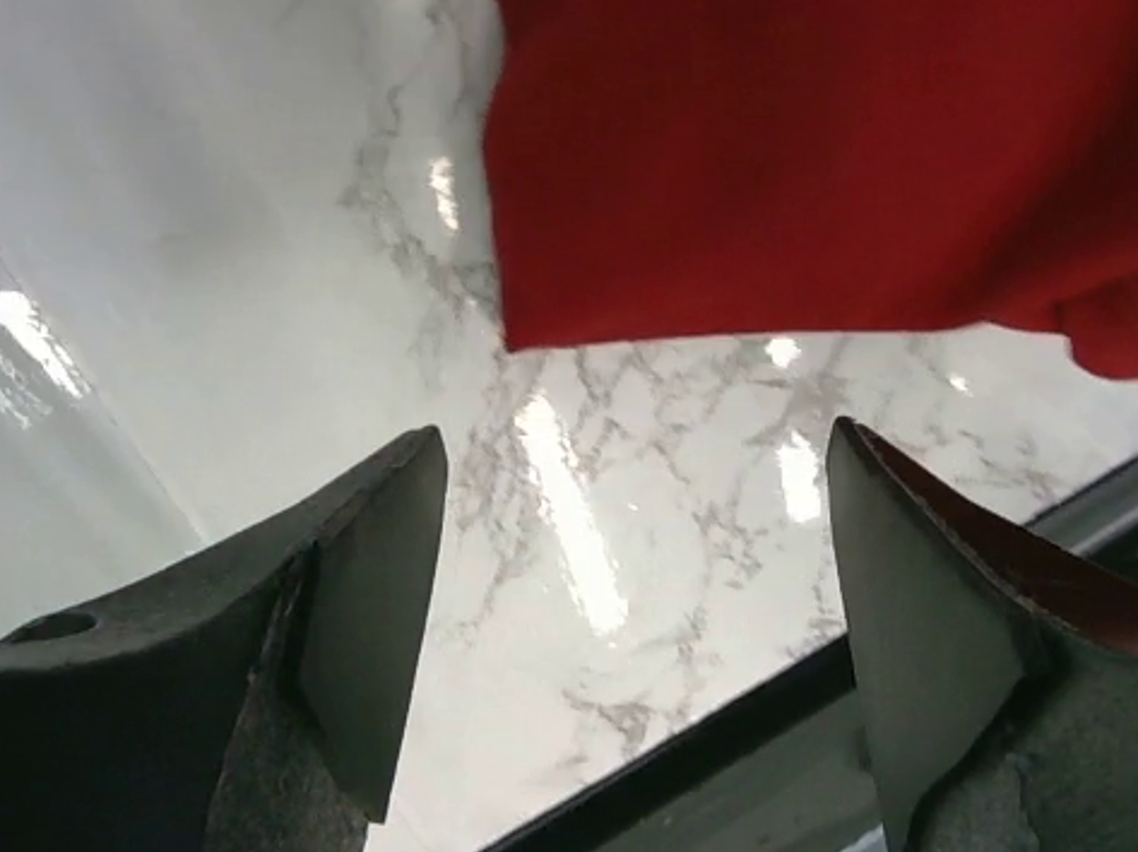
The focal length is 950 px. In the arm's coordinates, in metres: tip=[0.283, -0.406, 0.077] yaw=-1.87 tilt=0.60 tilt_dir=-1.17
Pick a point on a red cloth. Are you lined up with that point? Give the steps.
Red cloth: at (893, 66)
Where the gripper would land if it went straight down: (517, 322)
Offset right in the picture ≈ 0.060 m
Offset up in the picture ≈ 0.050 m
Picture right, in the arm's axes = (cos(yaw), sin(yaw)) = (cos(-1.87), sin(-1.87)) = (-0.295, -0.956)
Picture up, in the arm's axes = (-sin(yaw), cos(yaw)) = (0.956, -0.295)
Move = offset right · picture right + offset up · picture up = 0.060 · (-0.295, -0.956) + 0.050 · (0.956, -0.295) = (0.030, -0.072) m
New position = tip + move = (0.283, -0.406) + (0.030, -0.072) = (0.313, -0.478) m
Distance to move = √(0.030² + (-0.072)²) = 0.078 m
Lined up (within 0.02 m)? 0.078 ≥ 0.02, so no
